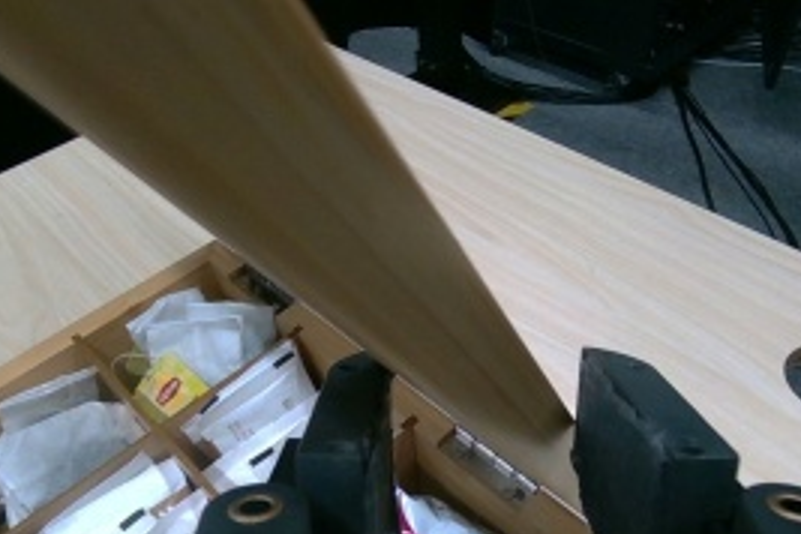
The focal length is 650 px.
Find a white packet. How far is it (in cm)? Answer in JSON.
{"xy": [70, 391], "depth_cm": 27.3}
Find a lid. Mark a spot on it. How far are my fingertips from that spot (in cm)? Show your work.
Where the fingertips would meet: pixel (479, 394), depth ≈ 11.2 cm
Lid: pixel (196, 82), depth ≈ 4.1 cm
Forward = object depth − fingertip depth = 4.1 − 11.2 = -7.1 cm
Right of the fingertips ≈ -2.4 cm
Down from the fingertips ≈ -2.4 cm
Distance = √(forward² + right² + down²) = √((-7.1)² + (-2.4)² + (-2.4)²) = 7.9 cm
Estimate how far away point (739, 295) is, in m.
0.381
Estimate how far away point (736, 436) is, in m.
0.320
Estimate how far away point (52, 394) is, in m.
0.269
